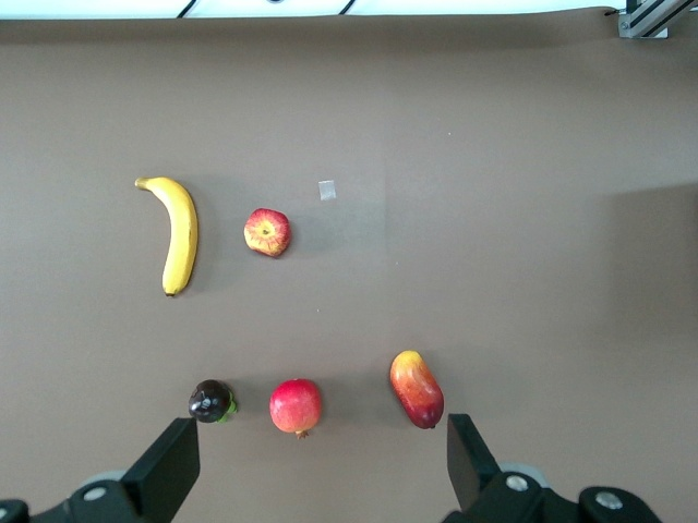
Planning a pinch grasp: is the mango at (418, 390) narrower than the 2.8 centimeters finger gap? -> Nope
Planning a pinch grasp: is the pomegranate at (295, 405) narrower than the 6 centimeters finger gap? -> Nope
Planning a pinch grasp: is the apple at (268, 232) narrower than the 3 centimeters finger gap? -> Nope
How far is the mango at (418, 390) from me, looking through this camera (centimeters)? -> Around 62.3 centimeters
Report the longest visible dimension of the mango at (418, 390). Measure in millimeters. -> Around 115 millimeters
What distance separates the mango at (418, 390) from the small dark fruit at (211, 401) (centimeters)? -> Around 30.7 centimeters
